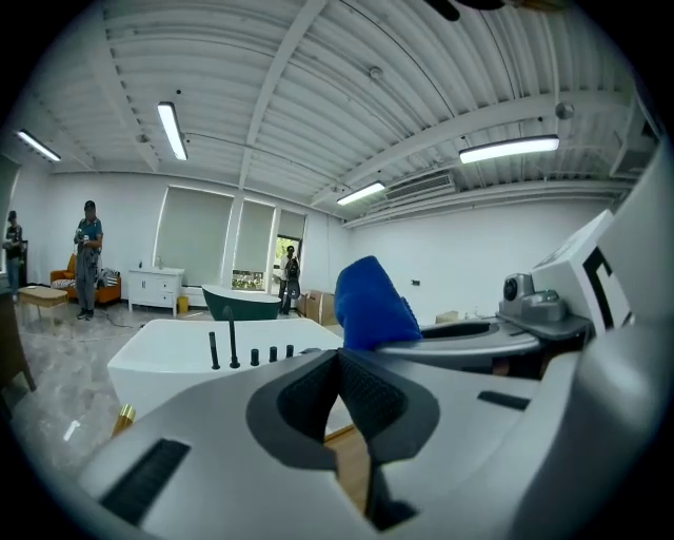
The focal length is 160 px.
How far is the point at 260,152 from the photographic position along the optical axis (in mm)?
1980

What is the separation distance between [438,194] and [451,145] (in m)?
0.924

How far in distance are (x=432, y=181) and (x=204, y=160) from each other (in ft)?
13.017

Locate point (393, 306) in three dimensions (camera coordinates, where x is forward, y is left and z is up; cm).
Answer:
(10.9, -4.1, -2.5)

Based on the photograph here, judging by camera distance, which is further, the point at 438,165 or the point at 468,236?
the point at 468,236

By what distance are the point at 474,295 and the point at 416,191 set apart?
2100 millimetres

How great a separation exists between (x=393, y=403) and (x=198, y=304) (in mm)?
3890

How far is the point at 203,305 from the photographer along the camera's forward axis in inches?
106.41

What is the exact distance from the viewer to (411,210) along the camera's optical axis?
293.7 cm

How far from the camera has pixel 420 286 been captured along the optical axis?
3.018 metres

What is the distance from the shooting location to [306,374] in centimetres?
7.4

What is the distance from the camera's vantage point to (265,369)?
7.3 cm

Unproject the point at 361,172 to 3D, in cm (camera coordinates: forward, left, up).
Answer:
(229.8, -40.4, 159.5)

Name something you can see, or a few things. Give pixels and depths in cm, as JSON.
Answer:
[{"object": "cloth", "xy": [371, 304], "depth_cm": 11.0}]

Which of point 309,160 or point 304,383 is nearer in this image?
point 304,383

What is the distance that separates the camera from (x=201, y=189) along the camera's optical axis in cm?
247.6

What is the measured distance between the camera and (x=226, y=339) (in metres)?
0.904

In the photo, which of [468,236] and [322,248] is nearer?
[468,236]
